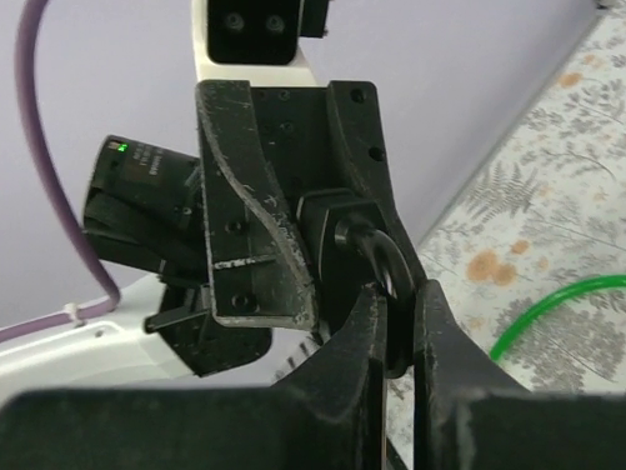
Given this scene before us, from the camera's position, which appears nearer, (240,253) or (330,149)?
(240,253)

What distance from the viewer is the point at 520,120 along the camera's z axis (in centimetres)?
75.0

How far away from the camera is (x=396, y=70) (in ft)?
2.485

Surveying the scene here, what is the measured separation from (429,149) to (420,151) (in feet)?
0.052

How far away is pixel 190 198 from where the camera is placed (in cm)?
31.3

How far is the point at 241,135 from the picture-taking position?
0.717 ft

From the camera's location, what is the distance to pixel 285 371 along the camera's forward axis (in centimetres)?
84.4

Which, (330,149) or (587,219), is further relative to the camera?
(587,219)

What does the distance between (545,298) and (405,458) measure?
0.483 meters

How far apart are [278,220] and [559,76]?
2.274 ft

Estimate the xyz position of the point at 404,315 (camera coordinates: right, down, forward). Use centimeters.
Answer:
(1.9, 1.7, 11.2)

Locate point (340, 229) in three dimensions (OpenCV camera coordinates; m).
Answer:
(0.009, -0.002, 0.164)

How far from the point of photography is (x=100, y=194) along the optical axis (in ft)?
1.067

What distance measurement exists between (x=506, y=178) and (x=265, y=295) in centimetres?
58.3

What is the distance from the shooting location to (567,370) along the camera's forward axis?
19.21 inches

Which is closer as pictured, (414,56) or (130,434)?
(130,434)

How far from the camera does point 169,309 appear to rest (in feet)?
1.187

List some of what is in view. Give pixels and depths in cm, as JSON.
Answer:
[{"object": "shackle", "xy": [381, 249], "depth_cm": 14.4}]
